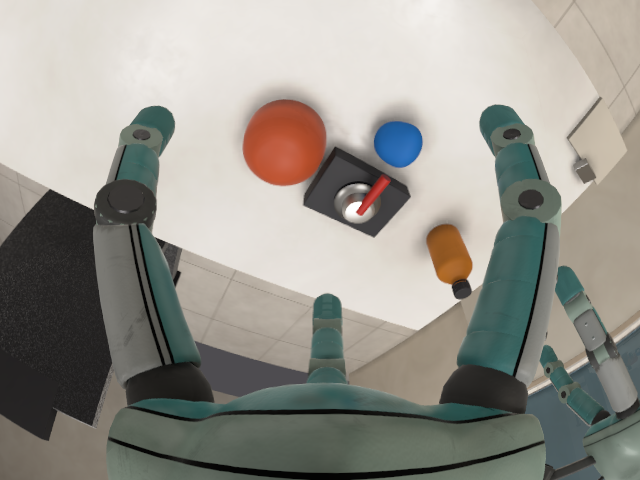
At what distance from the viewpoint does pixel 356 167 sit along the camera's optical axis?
45.0cm

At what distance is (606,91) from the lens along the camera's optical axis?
887 mm

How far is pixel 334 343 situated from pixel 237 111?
0.396 metres

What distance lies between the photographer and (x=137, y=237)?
0.202 feet

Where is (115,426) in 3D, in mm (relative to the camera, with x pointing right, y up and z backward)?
(-34, -31, -34)

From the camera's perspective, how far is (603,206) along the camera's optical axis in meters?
1.095

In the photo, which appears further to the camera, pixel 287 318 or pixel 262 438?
pixel 287 318

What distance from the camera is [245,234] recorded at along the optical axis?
23.54 inches

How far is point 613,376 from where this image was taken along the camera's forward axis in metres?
0.101

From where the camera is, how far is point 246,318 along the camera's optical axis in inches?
87.81

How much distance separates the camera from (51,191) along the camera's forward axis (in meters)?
0.665

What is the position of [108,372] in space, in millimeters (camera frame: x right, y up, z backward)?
(-470, -294, -501)

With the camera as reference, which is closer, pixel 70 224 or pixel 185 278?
pixel 70 224

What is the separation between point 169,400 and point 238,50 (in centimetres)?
44.2

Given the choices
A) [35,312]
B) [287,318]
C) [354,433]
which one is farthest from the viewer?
[287,318]

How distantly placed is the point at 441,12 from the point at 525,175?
395 mm

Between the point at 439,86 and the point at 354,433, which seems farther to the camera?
the point at 439,86

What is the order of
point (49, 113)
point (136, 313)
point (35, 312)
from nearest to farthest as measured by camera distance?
point (136, 313), point (49, 113), point (35, 312)

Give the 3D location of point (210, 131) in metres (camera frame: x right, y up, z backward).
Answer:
(-0.179, 0.177, -0.444)

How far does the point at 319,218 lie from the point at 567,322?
1.468 m

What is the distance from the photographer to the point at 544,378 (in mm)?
1112

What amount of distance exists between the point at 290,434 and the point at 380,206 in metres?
0.493

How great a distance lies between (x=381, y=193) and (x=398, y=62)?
212 mm
